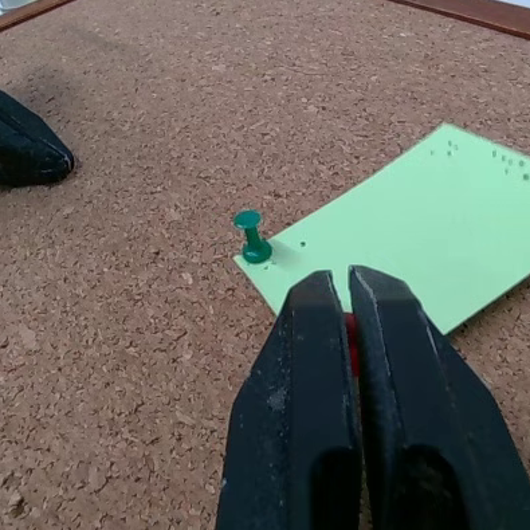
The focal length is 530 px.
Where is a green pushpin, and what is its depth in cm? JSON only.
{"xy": [258, 250], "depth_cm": 13.6}
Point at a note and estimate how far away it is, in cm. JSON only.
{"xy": [460, 218], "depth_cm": 13.6}
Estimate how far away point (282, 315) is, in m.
0.083
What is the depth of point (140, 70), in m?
0.226
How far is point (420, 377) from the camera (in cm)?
6.8
